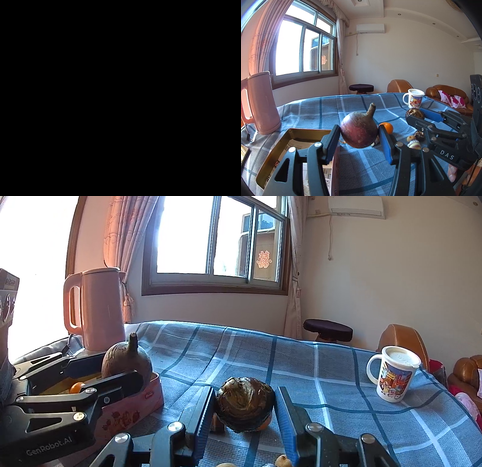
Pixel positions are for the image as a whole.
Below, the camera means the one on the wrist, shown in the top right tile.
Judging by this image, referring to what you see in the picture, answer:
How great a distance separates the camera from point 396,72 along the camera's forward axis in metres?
2.283

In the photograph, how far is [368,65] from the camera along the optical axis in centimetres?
240.1

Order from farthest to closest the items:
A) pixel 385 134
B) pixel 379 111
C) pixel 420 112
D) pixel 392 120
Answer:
pixel 379 111
pixel 392 120
pixel 420 112
pixel 385 134

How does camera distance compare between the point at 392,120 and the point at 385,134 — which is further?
the point at 392,120

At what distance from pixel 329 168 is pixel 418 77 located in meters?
2.799

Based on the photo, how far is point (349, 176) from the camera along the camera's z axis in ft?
0.455

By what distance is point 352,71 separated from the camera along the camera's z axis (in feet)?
8.335

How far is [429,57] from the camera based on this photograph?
1.860 meters

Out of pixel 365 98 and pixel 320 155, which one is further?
pixel 365 98

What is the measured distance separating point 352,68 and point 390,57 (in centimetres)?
111.6

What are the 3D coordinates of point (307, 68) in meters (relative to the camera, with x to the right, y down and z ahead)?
(-0.924, -0.622, 1.392)

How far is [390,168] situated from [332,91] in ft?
7.160

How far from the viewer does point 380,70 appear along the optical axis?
2370 mm

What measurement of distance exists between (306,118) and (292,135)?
135 mm

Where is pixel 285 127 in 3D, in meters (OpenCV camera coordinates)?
(-0.282, 0.093, 0.259)

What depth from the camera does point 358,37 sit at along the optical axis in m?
2.170

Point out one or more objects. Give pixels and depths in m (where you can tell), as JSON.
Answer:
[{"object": "lidded picture mug", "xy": [414, 98], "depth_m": 0.425}, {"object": "phone", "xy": [244, 152]}, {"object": "blue checked tablecloth", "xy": [346, 108], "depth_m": 0.415}, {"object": "orange", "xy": [387, 127]}, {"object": "open gold tin", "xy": [290, 132], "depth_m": 0.203}, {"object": "round purple-red fruit", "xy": [359, 131], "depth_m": 0.101}]

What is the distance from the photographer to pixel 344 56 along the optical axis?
2.437m
